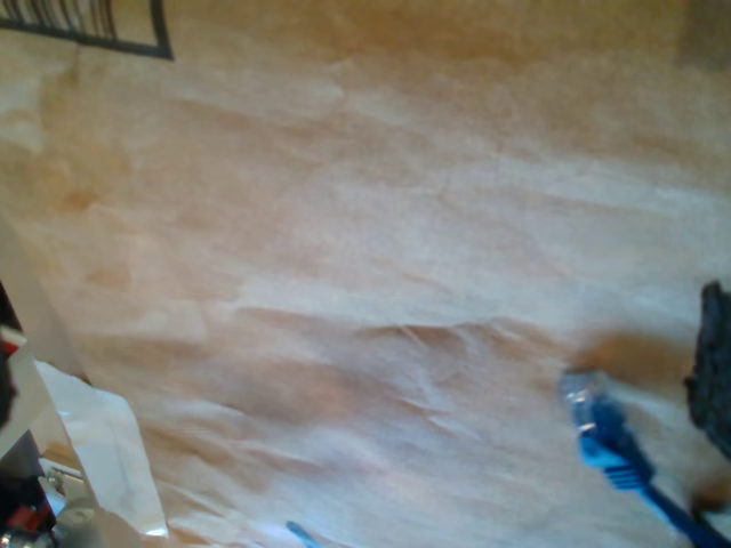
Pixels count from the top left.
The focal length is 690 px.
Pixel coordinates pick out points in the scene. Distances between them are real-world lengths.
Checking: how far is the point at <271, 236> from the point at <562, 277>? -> 8 centimeters.
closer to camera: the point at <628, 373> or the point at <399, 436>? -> The point at <628, 373>.
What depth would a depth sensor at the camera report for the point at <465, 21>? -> 13 centimeters.
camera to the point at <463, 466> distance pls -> 24 centimeters.
